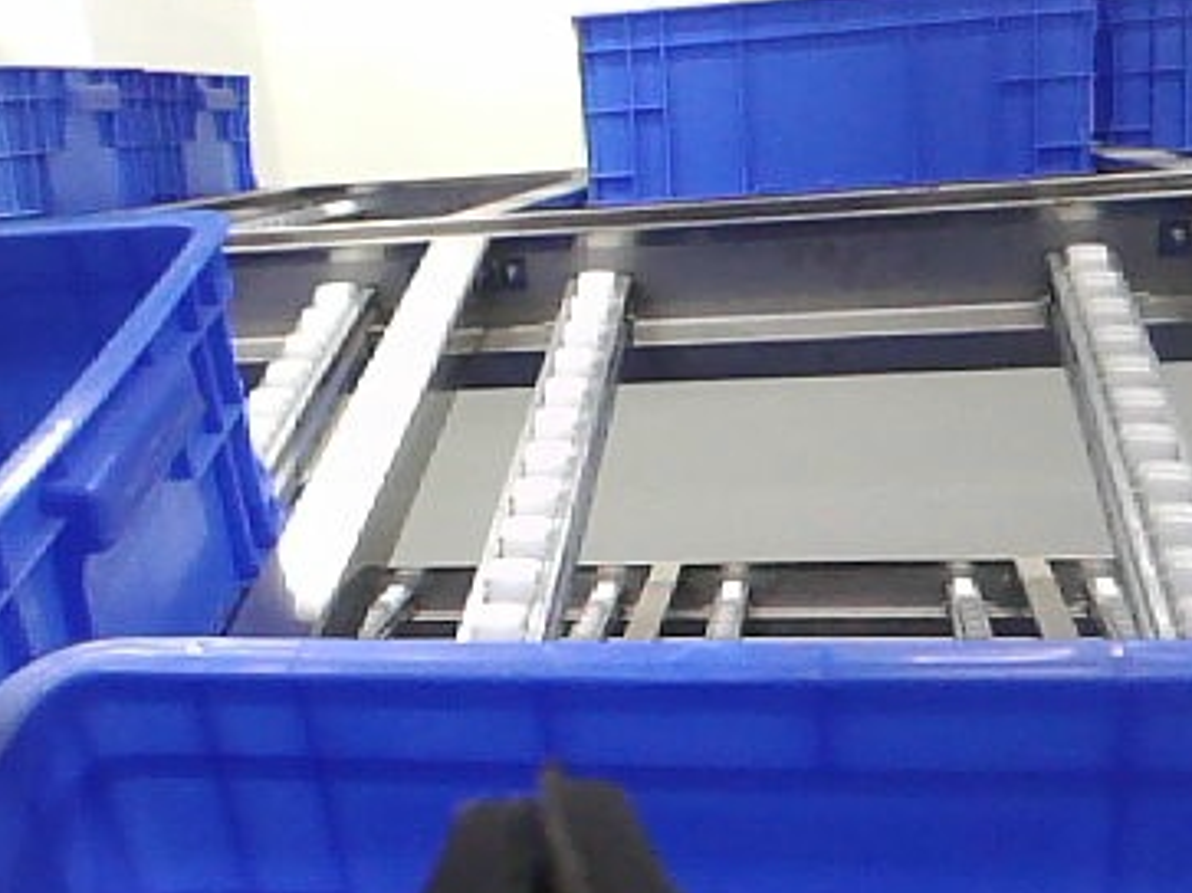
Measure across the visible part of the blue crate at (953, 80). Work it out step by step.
Physical span ≈ 43.1 cm
Opposite edges: (585, 109), (1092, 71)
Span in pixels = √((1092 - 585)² + (109 - 71)²) = 508 px
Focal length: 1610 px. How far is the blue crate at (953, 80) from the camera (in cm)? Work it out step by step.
Depth = focal length × physical span / span in pixels = 1610 × 43.1 / 508 = 136.6 cm
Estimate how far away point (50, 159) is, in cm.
155.4
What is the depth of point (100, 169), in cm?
166.0
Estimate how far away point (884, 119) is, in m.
1.41
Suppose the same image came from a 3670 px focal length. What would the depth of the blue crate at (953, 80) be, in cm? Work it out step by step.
Depth = focal length × physical span / span in pixels = 3670 × 43.1 / 508 = 311.4 cm
